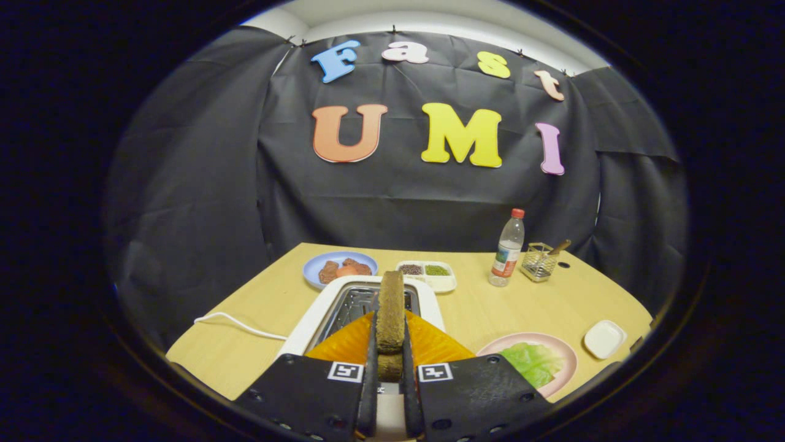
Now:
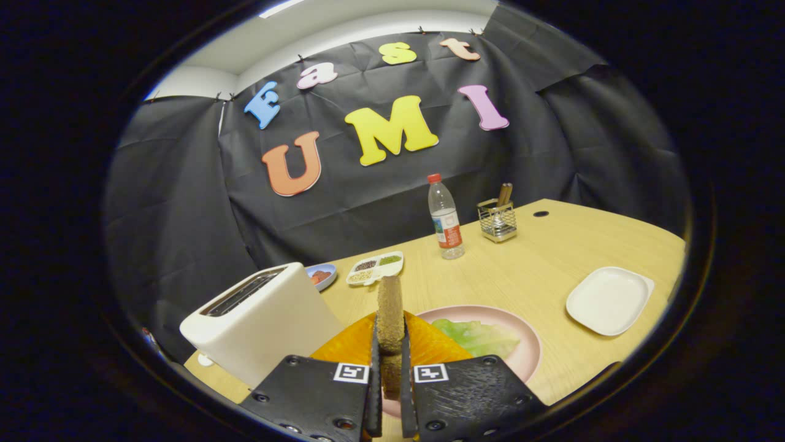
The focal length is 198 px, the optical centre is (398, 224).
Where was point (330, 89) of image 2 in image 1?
[416, 71]
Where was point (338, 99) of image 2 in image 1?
[421, 84]
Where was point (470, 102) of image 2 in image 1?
[541, 139]
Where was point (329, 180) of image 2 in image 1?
[380, 161]
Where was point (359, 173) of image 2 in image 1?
[414, 166]
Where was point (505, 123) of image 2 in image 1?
[562, 171]
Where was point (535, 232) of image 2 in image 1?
[560, 280]
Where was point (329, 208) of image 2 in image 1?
[370, 191]
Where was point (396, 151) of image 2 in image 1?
[460, 159]
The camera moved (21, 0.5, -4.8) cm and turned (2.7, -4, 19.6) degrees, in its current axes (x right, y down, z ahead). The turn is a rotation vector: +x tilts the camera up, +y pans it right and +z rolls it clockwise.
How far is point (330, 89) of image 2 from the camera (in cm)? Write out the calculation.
In image 1: (416, 71)
Lens distortion: too large to triangulate
Estimated depth ≈ 73.4 cm
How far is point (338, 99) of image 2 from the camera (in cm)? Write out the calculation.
In image 1: (421, 84)
Lens distortion: too large to triangulate
Estimated depth ≈ 74.9 cm
